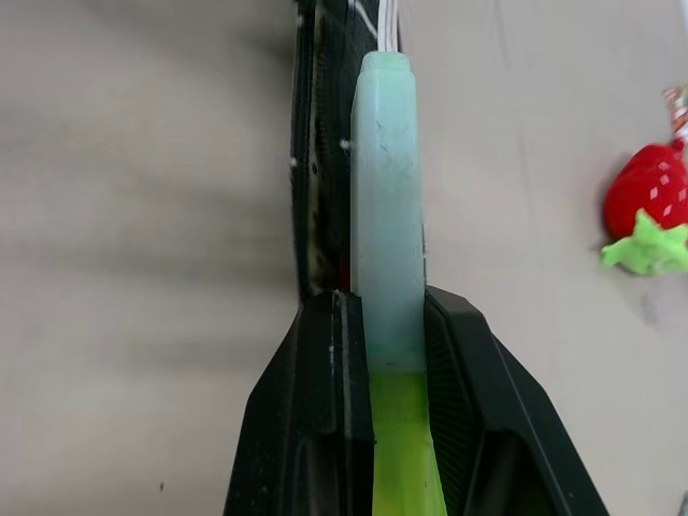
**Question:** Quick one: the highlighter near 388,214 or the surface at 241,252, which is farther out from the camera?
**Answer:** That would be the surface at 241,252.

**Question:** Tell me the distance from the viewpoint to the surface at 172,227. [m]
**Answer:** It's 0.173 meters away.

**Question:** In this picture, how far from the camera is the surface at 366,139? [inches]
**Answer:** It's 3.7 inches away.

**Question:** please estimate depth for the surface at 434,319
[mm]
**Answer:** Looks like 79 millimeters.

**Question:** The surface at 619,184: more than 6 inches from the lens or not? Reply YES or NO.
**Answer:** YES.

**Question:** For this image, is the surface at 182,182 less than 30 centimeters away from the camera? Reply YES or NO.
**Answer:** YES.

